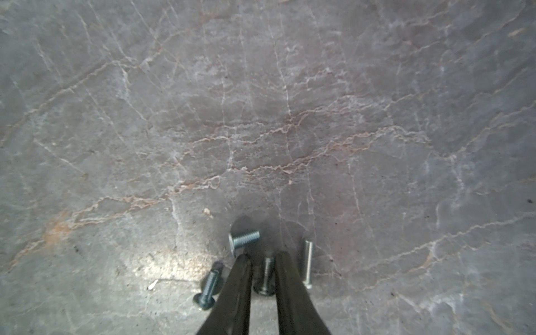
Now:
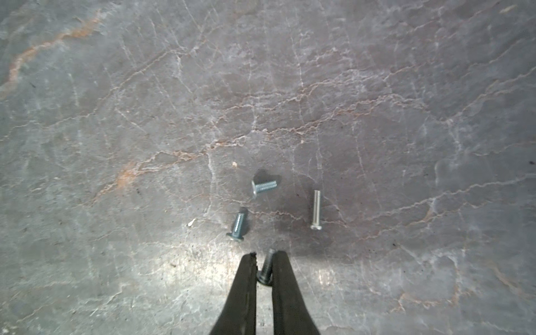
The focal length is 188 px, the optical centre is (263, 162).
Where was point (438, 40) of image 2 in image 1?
[443, 64]
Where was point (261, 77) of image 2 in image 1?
[238, 102]
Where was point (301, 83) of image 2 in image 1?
[289, 110]
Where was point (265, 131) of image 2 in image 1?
[245, 169]
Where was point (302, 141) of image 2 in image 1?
[290, 182]
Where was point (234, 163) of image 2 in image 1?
[207, 210]
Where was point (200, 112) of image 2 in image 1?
[159, 145]
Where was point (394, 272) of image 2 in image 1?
[392, 323]
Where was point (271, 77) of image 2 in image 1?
[251, 102]
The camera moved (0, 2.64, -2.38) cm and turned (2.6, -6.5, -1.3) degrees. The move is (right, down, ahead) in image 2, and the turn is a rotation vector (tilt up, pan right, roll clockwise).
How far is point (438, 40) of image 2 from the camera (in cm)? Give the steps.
Same point in image 1: (443, 64)
Lens distortion: small, but non-square pixels can throw off triangulation
Estimated depth ≈ 10.8 cm
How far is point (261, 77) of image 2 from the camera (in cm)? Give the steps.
Same point in image 1: (238, 102)
Lens distortion: small, but non-square pixels can throw off triangulation
Estimated depth ≈ 11.9 cm
